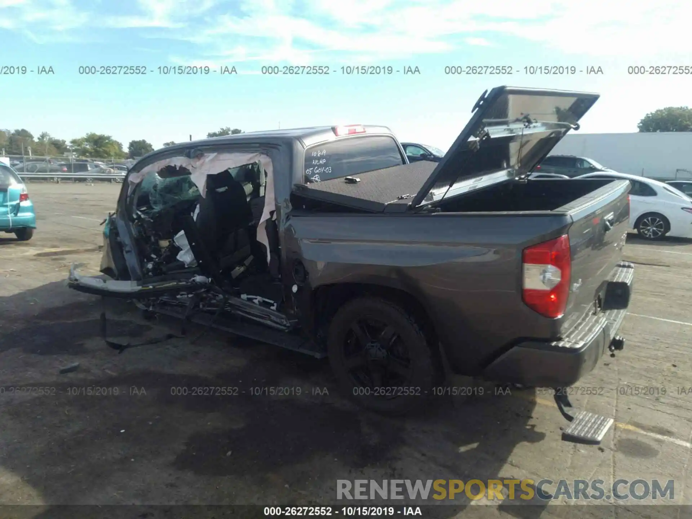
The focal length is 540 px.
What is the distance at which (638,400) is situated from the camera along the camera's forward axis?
3936 mm

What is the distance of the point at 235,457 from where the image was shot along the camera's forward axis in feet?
10.6

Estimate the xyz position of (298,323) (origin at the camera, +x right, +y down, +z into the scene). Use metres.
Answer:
(-0.35, 0.47, 3.96)

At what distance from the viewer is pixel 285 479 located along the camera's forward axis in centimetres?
303

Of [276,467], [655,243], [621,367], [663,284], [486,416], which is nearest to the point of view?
[276,467]

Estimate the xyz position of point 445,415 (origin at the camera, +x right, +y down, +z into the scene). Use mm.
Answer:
(688, 1082, 3734)

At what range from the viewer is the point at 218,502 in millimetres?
2842

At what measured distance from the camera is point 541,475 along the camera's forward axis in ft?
10.0

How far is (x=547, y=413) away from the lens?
3.76 m

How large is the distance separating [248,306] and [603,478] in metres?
2.77

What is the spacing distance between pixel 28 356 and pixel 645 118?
246ft

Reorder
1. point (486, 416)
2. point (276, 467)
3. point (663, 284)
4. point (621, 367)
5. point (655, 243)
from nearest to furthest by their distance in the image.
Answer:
1. point (276, 467)
2. point (486, 416)
3. point (621, 367)
4. point (663, 284)
5. point (655, 243)

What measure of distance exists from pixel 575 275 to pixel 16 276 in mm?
7512

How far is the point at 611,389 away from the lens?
13.5 ft

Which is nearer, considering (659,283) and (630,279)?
(630,279)

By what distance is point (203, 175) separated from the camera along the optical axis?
450 centimetres

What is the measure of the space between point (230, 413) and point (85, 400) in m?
1.14

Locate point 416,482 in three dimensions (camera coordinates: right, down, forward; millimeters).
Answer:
(392, 1245, 3012)

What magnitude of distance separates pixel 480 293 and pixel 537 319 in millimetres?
322

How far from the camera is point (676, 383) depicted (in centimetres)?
420

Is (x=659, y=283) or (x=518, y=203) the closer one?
(x=518, y=203)

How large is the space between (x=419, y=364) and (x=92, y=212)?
15.6 meters

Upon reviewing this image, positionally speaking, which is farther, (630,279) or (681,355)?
(681,355)
